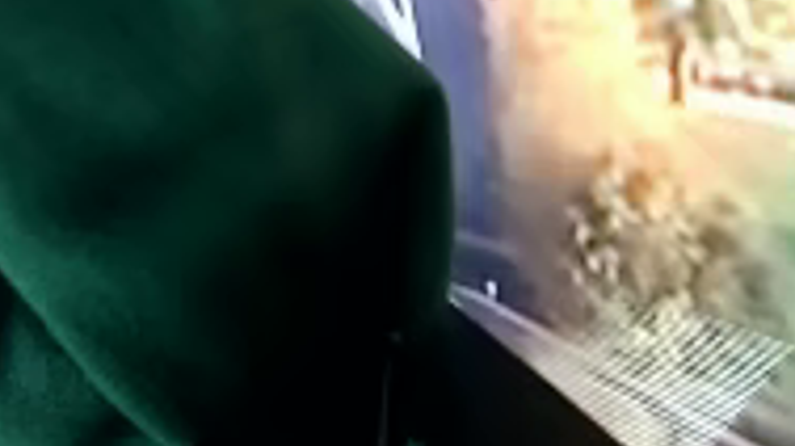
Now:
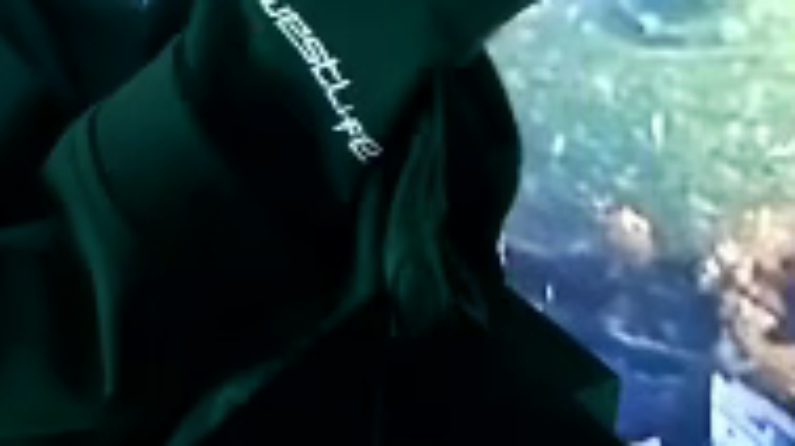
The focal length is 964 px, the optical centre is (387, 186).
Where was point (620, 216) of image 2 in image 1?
out of view
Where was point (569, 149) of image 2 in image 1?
out of view
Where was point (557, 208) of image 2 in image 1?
out of view
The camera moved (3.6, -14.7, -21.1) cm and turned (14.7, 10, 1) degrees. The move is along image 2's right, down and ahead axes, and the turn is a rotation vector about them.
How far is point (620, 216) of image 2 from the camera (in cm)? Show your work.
In image 1: out of view, so can't triangulate
Depth ≈ 27.1 cm
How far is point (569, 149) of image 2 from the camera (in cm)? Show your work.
In image 1: out of view, so can't triangulate
Depth ≈ 27.4 cm
